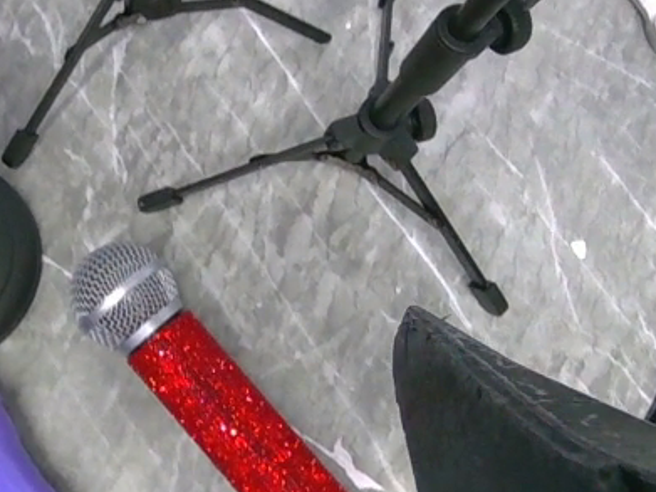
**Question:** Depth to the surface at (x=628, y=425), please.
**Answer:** 0.094 meters

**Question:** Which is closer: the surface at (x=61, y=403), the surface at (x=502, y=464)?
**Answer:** The surface at (x=502, y=464)

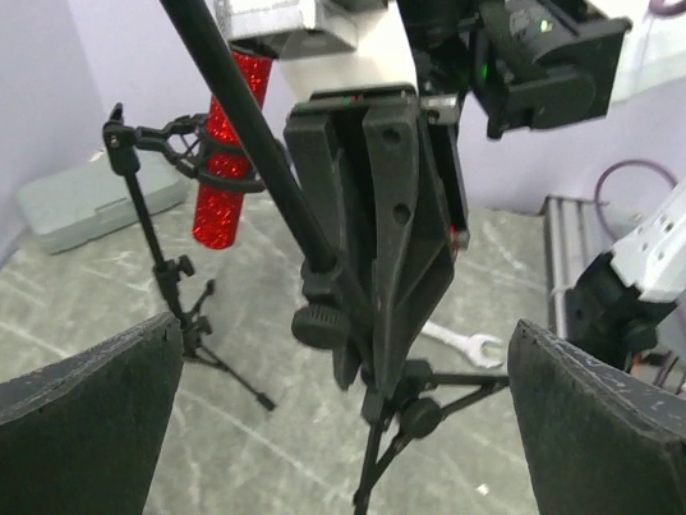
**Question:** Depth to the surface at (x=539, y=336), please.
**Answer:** 0.123 meters

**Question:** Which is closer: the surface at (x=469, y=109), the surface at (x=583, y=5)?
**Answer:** The surface at (x=583, y=5)

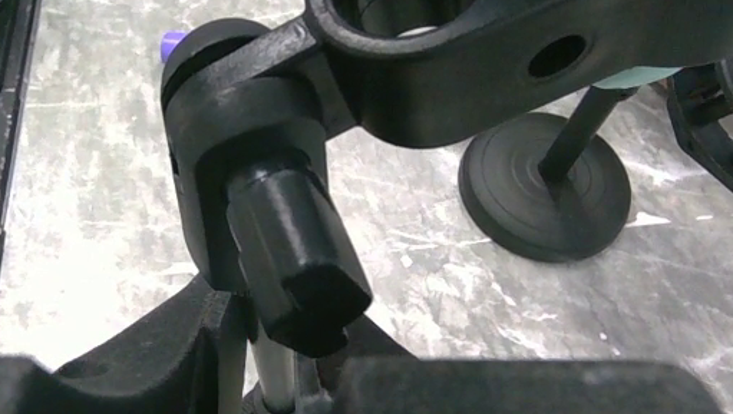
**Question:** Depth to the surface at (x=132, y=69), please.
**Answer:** 0.456 meters

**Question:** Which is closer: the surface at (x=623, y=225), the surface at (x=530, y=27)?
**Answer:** The surface at (x=530, y=27)

